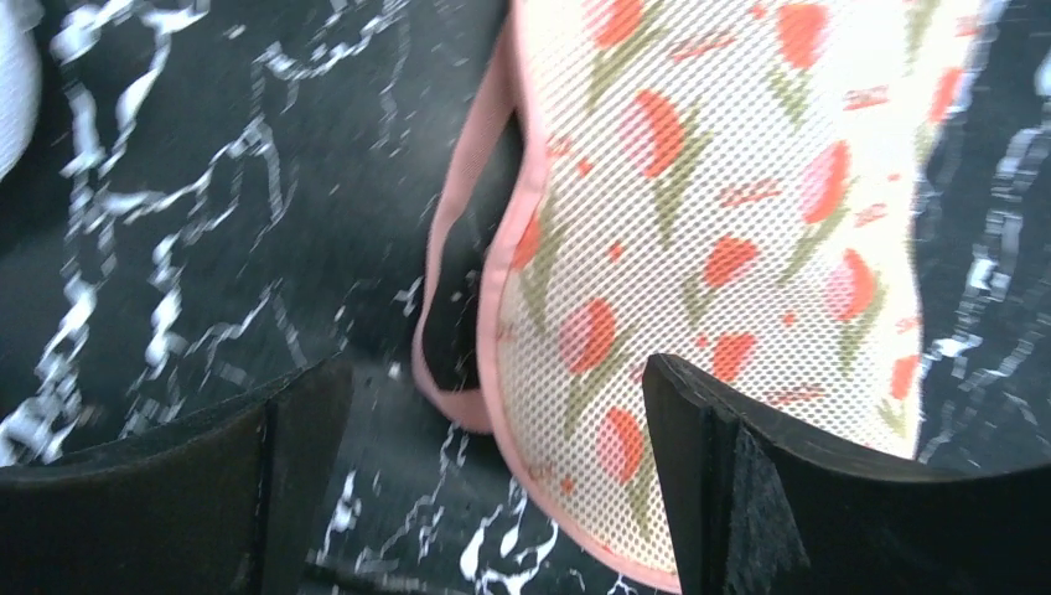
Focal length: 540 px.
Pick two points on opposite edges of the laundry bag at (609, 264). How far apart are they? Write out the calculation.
Physical span: about 20.8 cm
Endpoints: (429, 238), (920, 309)
Span in pixels = sqrt((920 - 429)^2 + (309 - 238)^2) = 496 px
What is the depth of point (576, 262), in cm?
18.9
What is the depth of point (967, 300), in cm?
26.9
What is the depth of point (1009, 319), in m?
0.273
